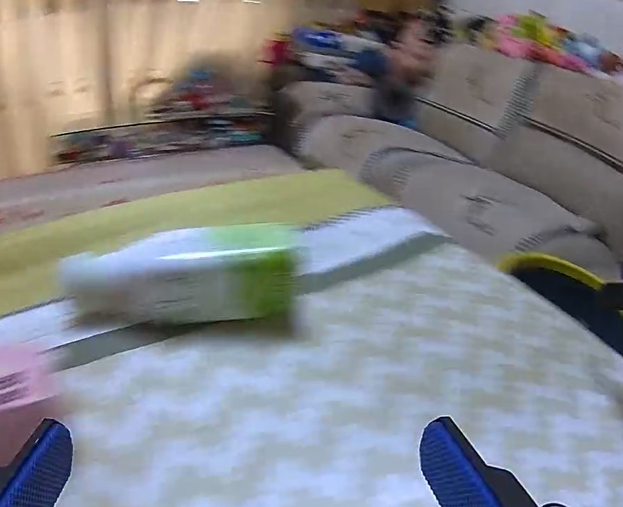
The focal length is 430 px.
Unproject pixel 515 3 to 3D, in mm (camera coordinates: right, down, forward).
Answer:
(1108, -1312, 1805)

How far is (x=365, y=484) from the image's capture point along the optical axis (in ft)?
0.58

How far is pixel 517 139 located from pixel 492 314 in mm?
1631

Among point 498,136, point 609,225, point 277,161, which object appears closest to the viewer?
point 609,225

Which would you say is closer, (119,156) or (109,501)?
(109,501)

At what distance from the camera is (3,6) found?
1745 mm

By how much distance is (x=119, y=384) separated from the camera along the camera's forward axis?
20.8 centimetres

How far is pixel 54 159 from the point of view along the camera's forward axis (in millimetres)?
2130

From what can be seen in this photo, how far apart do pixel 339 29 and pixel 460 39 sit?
865mm

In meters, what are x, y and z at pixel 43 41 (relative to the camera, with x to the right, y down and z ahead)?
(-1.517, -1.344, 2.005)

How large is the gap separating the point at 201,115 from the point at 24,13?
1.30m

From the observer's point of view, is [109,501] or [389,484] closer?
[109,501]

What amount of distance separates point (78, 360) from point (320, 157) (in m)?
1.84

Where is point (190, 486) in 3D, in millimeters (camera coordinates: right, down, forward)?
(-51, 101, 164)

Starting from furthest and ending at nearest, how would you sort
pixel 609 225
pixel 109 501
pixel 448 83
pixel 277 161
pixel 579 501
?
pixel 277 161 > pixel 448 83 > pixel 609 225 > pixel 579 501 > pixel 109 501

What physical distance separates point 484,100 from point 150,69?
6.407ft

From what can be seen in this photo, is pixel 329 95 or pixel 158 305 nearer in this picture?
pixel 158 305

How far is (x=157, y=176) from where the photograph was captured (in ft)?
6.45

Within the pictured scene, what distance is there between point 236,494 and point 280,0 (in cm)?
294.8

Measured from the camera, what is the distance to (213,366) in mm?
231

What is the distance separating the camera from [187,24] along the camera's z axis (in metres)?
2.38

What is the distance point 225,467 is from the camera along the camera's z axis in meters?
0.18

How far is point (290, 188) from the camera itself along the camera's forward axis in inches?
16.63
